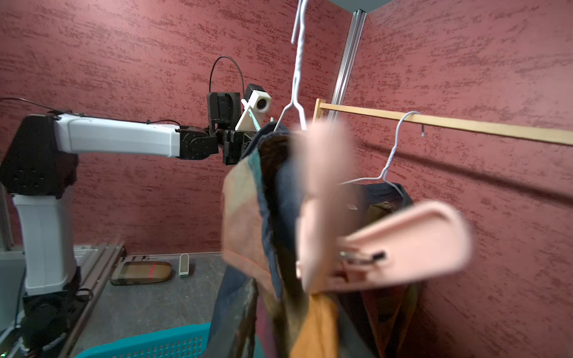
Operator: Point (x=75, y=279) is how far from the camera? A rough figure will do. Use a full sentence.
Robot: The z-distance from the camera to point (x=75, y=279) is 17 in.
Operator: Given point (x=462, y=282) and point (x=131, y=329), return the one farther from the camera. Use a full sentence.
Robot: Measured from the camera, the farther of point (x=462, y=282) and point (x=131, y=329) is point (x=131, y=329).
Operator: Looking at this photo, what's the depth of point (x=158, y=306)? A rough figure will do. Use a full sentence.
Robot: Point (x=158, y=306) is at a depth of 22 in.
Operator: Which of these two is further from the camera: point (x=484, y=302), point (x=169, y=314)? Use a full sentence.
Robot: Of point (x=484, y=302) and point (x=169, y=314), the one sitting further away is point (x=169, y=314).
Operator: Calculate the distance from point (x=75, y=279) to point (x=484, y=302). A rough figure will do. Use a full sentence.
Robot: Between point (x=75, y=279) and point (x=484, y=302), the distance is 33 in.
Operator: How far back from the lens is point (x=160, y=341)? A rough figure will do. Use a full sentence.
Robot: From where the picture was taken, point (x=160, y=341) is about 16 in away.
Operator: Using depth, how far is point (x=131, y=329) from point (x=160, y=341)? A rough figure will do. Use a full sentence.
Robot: Point (x=160, y=341) lies at a distance from point (x=131, y=329) of about 7 in.
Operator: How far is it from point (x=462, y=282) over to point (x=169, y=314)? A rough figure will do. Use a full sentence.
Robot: Point (x=462, y=282) and point (x=169, y=314) are 28 in apart.
